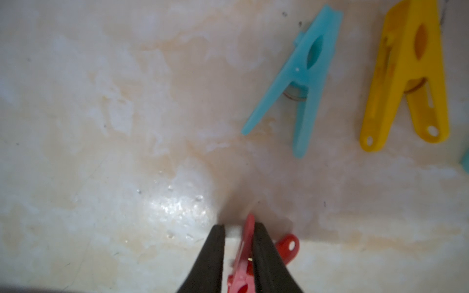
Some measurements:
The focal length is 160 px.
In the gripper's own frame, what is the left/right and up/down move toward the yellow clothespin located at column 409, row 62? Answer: right by 7 centimetres, up by 9 centimetres
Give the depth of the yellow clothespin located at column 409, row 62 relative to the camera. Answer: 6 centimetres
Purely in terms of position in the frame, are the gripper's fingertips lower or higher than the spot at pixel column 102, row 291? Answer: higher
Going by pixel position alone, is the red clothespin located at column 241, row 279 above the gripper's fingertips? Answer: no
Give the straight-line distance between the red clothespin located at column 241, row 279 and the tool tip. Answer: 2 centimetres
